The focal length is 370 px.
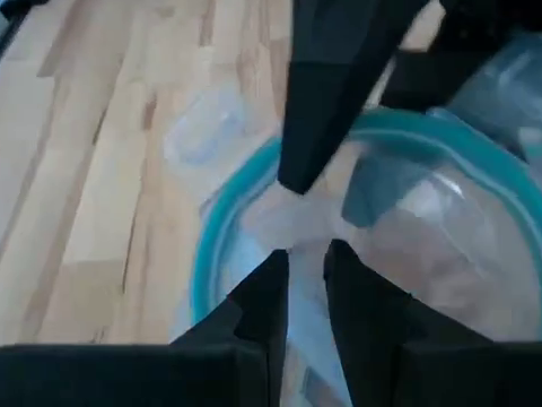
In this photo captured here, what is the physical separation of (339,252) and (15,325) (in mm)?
216

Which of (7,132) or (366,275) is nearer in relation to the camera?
(366,275)

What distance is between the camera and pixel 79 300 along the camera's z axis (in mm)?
223

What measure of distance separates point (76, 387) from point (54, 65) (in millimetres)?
419

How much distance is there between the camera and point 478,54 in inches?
4.70

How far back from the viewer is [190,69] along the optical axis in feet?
1.11

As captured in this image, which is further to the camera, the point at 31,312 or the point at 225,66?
the point at 225,66

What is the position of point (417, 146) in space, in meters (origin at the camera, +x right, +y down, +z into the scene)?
(0.045, -0.018, 0.113)

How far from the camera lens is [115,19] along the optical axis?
40.4 cm

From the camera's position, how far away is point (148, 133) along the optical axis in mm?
296

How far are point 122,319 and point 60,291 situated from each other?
0.162 feet

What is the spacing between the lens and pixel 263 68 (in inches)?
12.75

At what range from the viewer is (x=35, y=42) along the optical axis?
1.304 feet

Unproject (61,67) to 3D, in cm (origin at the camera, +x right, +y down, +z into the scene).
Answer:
(-20.8, -13.5, 36.5)

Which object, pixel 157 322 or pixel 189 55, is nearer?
pixel 157 322

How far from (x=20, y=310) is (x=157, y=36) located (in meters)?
0.28

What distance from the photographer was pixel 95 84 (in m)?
0.34
